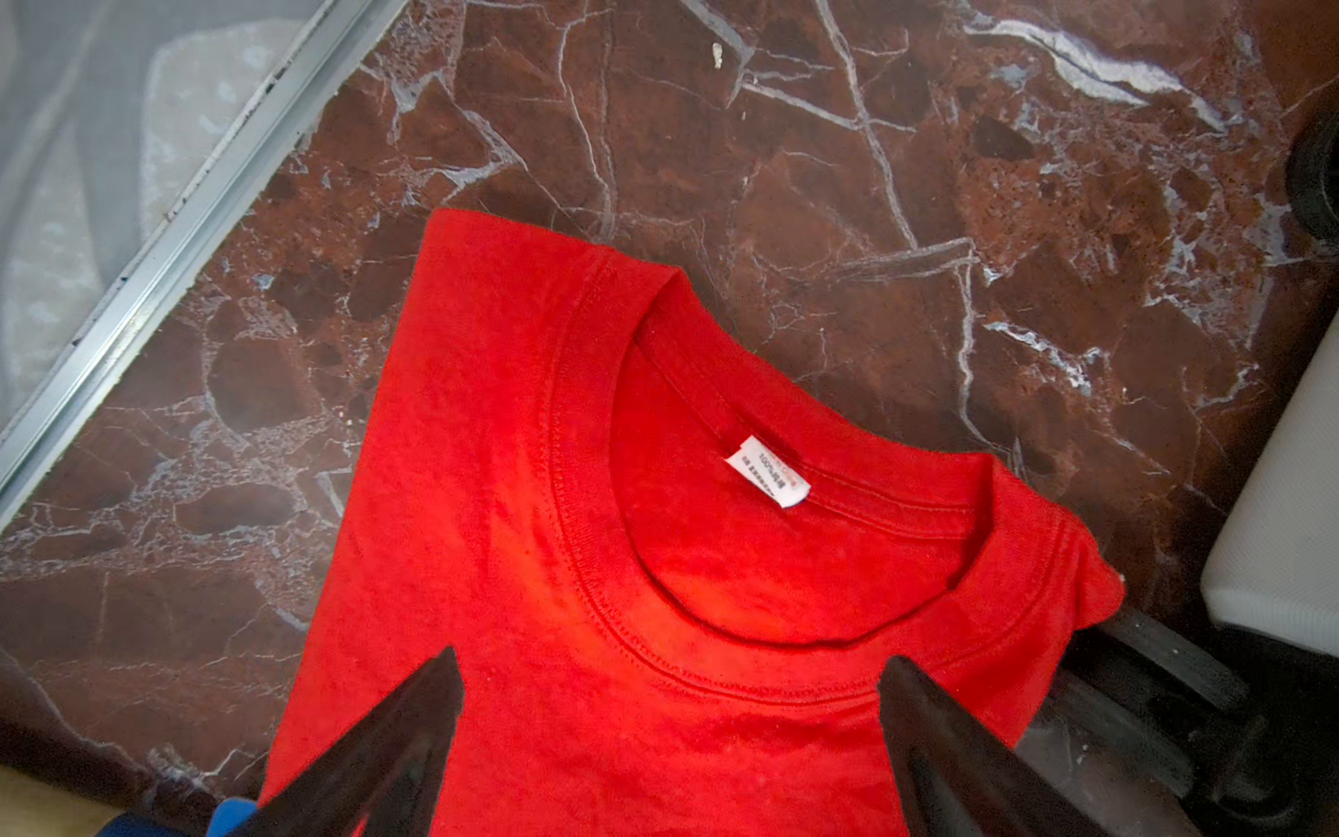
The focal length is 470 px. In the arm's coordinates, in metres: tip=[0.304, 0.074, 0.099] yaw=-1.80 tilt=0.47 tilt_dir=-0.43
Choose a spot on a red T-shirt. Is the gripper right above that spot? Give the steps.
Red T-shirt: pixel (671, 623)
Where the gripper would land: (643, 573)
Gap right in the image ~ 0.010 m
Gap up in the image ~ -0.017 m
Image right, in the arm's axes = (cos(yaw), sin(yaw)) = (cos(-1.80), sin(-1.80)) = (-0.227, -0.974)
Image up, in the arm's axes = (-sin(yaw), cos(yaw)) = (0.974, -0.227)
Move = gap right * image right + gap up * image up = 0.010 * (-0.227, -0.974) + (-0.017) * (0.974, -0.227) = (-0.019, -0.006) m
Target = tip + move = (0.304, 0.074) + (-0.019, -0.006) = (0.285, 0.068) m
Length of the move = sqrt((-0.019)**2 + (-0.006)**2) = 0.01992 m
Lined up (within 0.02 m)? 0.01992 < 0.02, so yes
